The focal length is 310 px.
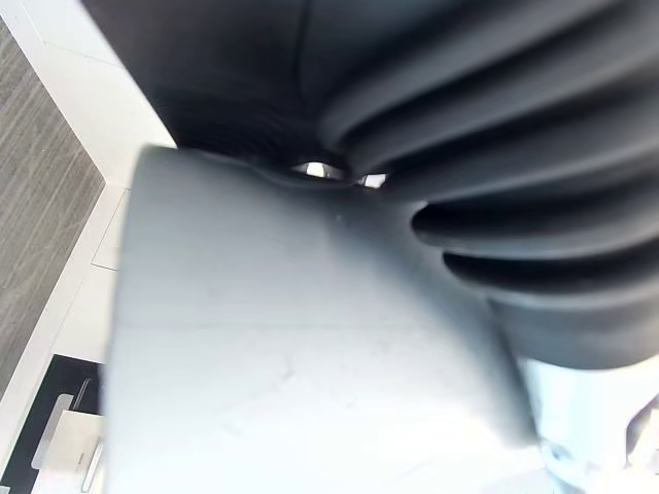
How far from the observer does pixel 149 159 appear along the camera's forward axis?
0.07m

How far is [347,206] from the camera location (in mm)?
76

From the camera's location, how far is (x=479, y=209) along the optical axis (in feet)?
0.21

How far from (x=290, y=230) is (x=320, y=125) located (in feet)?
0.08

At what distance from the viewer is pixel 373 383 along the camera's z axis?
0.215 ft

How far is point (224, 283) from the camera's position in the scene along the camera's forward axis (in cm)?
6.3

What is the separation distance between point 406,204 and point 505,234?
2.5cm

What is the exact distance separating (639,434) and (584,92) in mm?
75

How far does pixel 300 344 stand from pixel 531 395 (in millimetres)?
56

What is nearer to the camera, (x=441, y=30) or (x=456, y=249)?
(x=441, y=30)

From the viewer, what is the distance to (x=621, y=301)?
0.184ft

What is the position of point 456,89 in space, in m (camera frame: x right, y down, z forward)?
(0.019, -0.028, 0.052)

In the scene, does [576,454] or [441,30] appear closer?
[441,30]

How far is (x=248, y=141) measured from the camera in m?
0.07

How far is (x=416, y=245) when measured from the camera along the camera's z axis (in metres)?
0.08

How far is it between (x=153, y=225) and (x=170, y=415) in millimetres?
36

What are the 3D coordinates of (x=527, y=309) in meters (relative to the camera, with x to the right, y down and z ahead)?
(0.040, 0.011, 0.066)

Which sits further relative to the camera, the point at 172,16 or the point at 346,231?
the point at 346,231

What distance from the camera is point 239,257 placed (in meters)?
0.07

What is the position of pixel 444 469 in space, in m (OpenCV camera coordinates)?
(0.022, 0.046, 0.067)

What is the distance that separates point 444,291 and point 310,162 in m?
0.05
